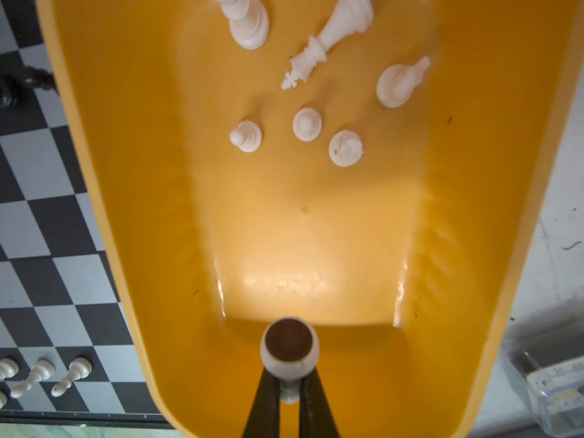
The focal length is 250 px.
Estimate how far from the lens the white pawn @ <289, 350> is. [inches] 3.0 inches.
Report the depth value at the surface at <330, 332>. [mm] 178 millimetres.
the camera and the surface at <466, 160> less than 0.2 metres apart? Yes.
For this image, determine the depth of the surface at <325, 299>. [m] 0.170 metres.
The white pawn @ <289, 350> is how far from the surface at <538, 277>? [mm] 176 millimetres.
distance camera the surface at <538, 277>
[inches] 6.1 inches.
